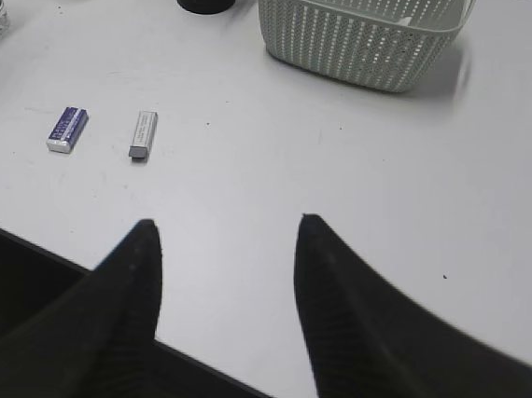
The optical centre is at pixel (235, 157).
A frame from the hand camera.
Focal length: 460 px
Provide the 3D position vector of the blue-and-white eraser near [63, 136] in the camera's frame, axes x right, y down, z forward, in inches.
(-6.1, -0.7, 16.4)
